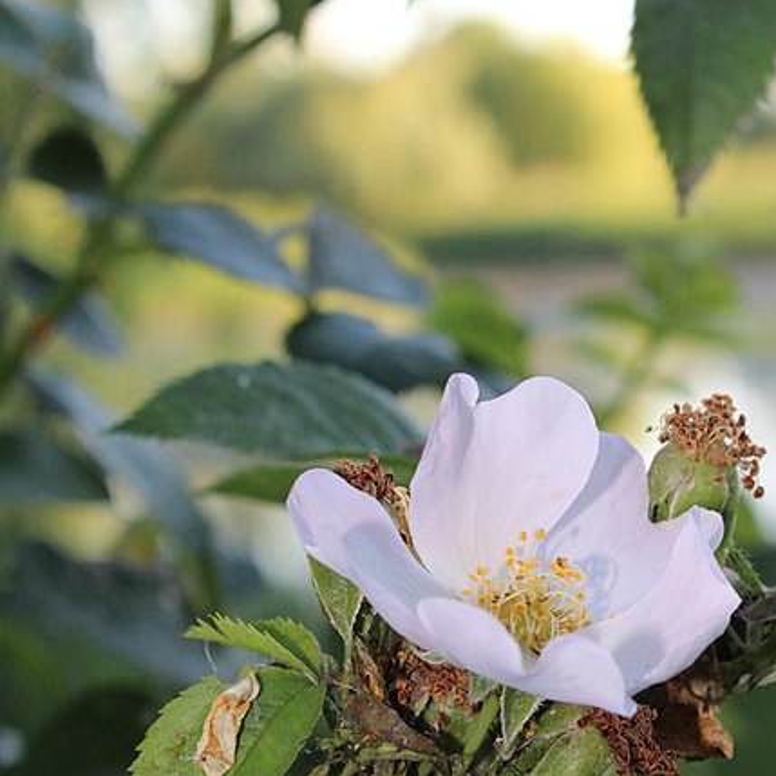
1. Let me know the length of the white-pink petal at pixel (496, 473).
2.3cm
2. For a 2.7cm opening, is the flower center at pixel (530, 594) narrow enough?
yep
